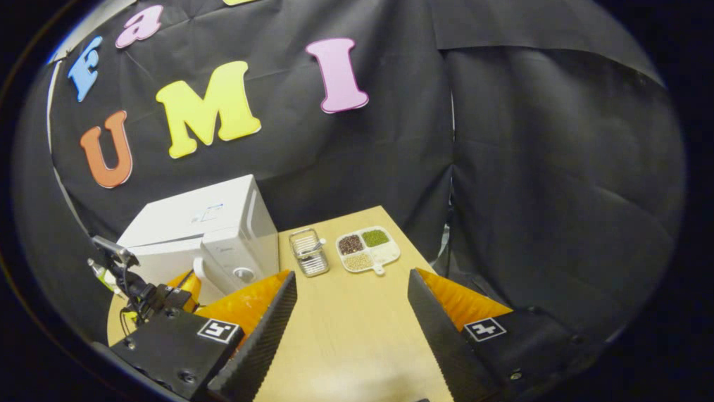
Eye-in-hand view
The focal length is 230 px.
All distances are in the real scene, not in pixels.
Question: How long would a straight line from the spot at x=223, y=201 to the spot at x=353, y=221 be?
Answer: 0.415 m

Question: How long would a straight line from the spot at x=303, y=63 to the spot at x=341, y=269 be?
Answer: 0.720 m

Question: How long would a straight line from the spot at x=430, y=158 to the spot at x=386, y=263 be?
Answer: 0.535 m

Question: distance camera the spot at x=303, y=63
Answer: 0.585 m

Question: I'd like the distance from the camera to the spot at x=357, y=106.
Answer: 0.697 m

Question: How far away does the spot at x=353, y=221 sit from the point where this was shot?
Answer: 0.742 m

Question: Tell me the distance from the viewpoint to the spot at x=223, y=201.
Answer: 0.473 m

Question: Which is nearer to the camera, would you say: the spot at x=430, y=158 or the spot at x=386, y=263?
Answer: the spot at x=386, y=263

